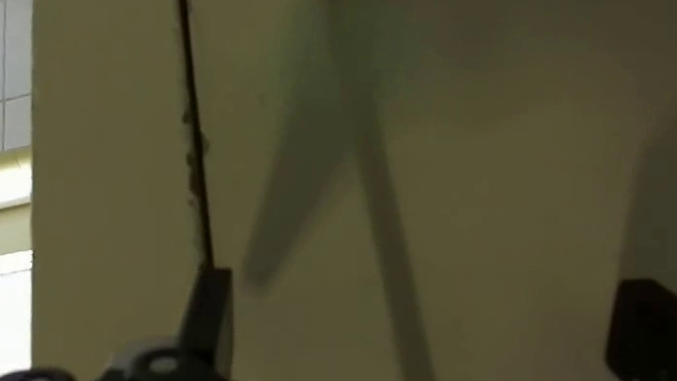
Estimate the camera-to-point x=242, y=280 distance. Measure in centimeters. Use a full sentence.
The camera is separated from point x=242, y=280 by 17.4 cm.

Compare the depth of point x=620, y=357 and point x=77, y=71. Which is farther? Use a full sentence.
Measured from the camera, the farther of point x=620, y=357 and point x=77, y=71 is point x=77, y=71.

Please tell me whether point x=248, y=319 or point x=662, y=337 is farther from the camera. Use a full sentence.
Ranking point x=248, y=319 and point x=662, y=337 by depth, the farther comes out as point x=248, y=319.

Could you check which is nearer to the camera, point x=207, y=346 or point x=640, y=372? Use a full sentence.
Between point x=207, y=346 and point x=640, y=372, the one closer to the camera is point x=207, y=346.

